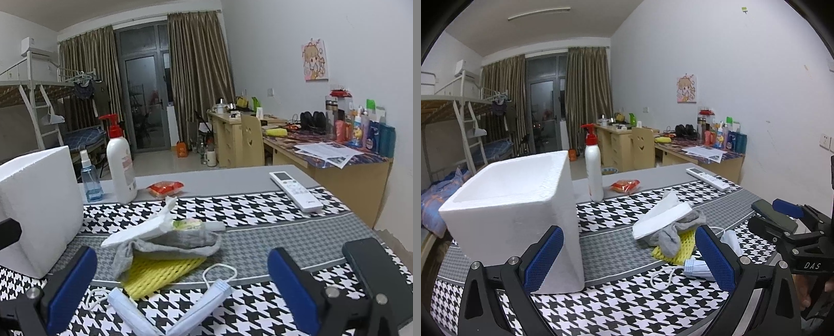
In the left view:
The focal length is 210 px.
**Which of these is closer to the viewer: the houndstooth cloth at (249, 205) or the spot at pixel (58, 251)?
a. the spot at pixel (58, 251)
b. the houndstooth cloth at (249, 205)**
a

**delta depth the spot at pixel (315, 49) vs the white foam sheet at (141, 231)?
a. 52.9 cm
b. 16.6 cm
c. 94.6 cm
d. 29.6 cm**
c

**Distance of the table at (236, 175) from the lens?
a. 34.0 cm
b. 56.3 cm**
b

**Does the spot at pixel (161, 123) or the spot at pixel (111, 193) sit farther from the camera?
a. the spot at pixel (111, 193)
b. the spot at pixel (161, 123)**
b

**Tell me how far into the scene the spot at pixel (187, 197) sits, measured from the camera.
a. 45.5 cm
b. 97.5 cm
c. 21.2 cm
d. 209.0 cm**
a

